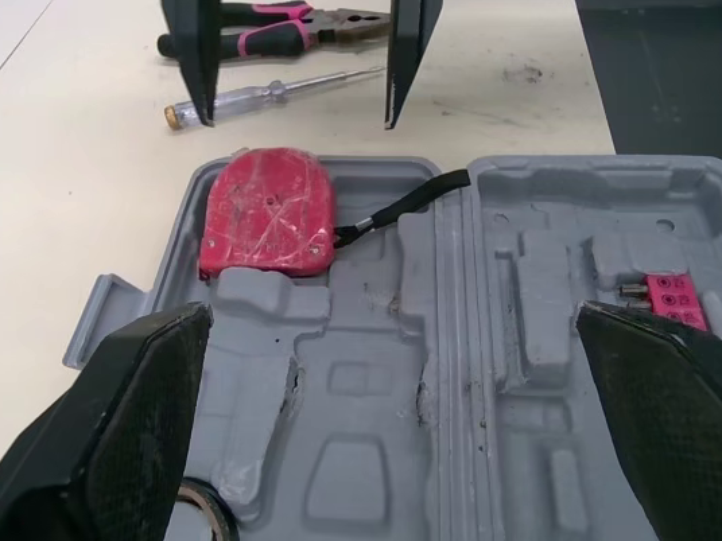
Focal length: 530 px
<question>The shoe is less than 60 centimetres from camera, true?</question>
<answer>This image doesn't seem to have a shoe in it.</answer>
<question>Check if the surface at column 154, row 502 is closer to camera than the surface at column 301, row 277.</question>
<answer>Yes</answer>
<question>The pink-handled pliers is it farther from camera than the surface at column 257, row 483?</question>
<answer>Yes</answer>
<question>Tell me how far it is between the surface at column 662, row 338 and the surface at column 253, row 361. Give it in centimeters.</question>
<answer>Just about 15.8 centimetres.</answer>
